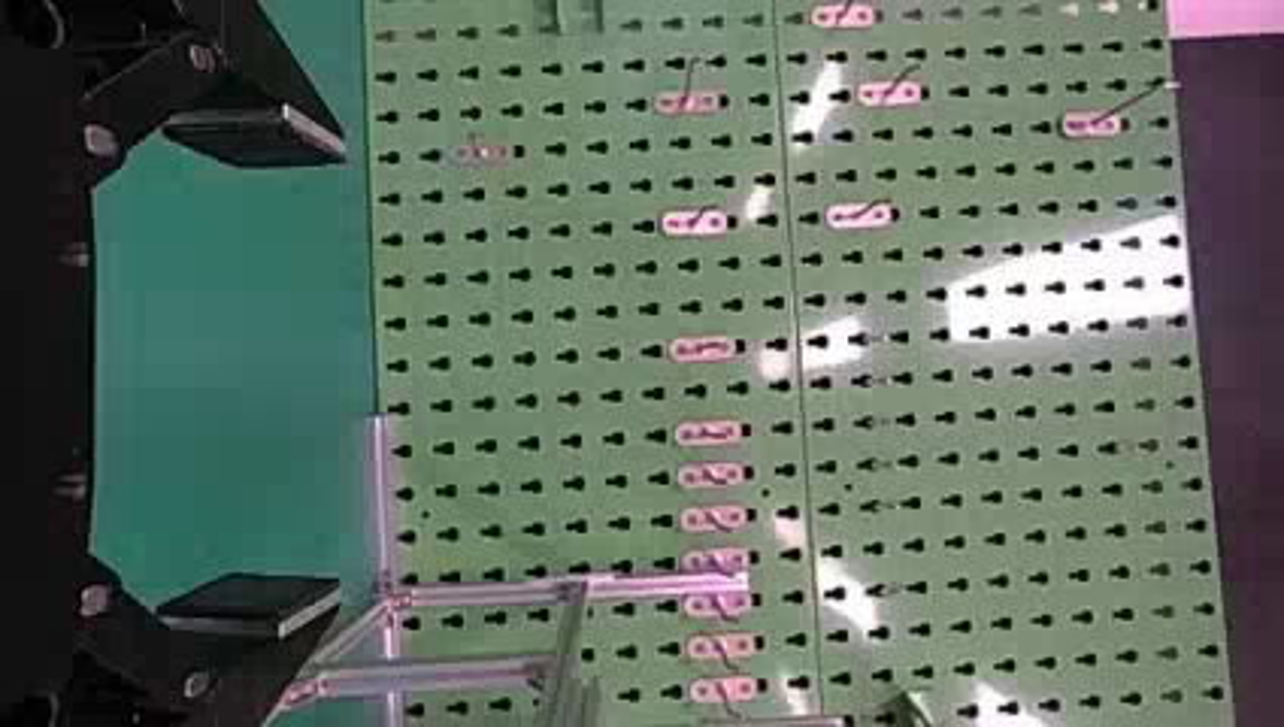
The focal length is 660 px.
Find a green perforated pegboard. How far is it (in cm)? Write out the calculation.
Pixel: (952, 389)
Edge pixels: (383, 363), (1194, 363)
Size in the image = 1194 - 383 = 811 px
Real size ~ 97.8 cm
Depth = focal length * real size / size in the image = 660 * 97.8 / 811 = 79.6 cm
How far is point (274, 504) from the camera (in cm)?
51.6
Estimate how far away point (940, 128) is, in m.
0.782
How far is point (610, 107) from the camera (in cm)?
76.6
